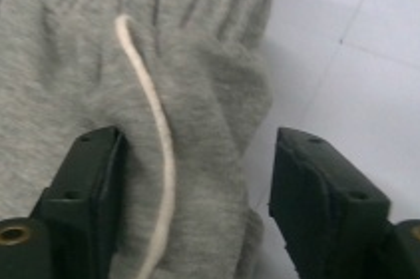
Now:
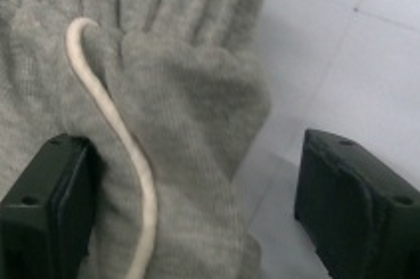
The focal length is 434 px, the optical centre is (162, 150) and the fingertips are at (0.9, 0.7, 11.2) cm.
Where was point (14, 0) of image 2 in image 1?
[61, 14]
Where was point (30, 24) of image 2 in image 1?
[74, 29]
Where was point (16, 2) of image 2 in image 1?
[63, 15]
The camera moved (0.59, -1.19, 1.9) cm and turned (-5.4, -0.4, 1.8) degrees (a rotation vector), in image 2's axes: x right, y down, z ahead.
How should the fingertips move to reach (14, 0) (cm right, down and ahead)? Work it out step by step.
Same point in image 1: (61, 14)
Lens distortion: small
Without the rotation = (61, 14) rotated by (5.4, 0.4, -1.8) degrees = (56, -29)
Parallax in x = 56 − 14 = 42 px
Pixels from centre = 56 − 162 = -106 px
Depth = (focal length × move right − pixels from centre × move ahead) / parallax = (434 × 0.59 − (-106) × 1.9) / 42 = (256.06 − (-201.4)) / 42 = 457.46 / 42 = 10.9 cm
Right of the camera = (x − centre x) × depth / focal length = (14 − 162) × 10.9 / 434 = -3.7 cm
Down from the camera = (y − centre y) × depth / focal length = (0 − 150) × 10.9 / 434 = -3.8 cm
Offset = (right, down, depth) − fingertips = (-3.7, -3.8, 10.9) − (0.9, 0.7, 11.2) = (-4.6, -4.5, -0.3) cm
Between the fingers? no
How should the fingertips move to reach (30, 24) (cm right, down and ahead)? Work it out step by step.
Same point in image 1: (74, 29)
Lens distortion: small
Without the rotation = (74, 29) rotated by (5.4, 0.4, -1.8) degrees = (70, -13)
Parallax in x = 70 − 30 = 40 px
Pixels from centre = 70 − 162 = -92 px
Depth = (focal length × move right − pixels from centre × move ahead) / parallax = (434 × 0.59 − (-92) × 1.9) / 40 = (256.06 − (-174.8)) / 40 = 430.86 / 40 = 10.8 cm
Right of the camera = (x − centre x) × depth / focal length = (30 − 162) × 10.8 / 434 = -3.3 cm
Down from the camera = (y − centre y) × depth / focal length = (24 − 150) × 10.8 / 434 = -3.1 cm
Offset = (right, down, depth) − fingertips = (-3.3, -3.1, 10.8) − (0.9, 0.7, 11.2) = (-4.2, -3.8, -0.4) cm
Between the fingers? no
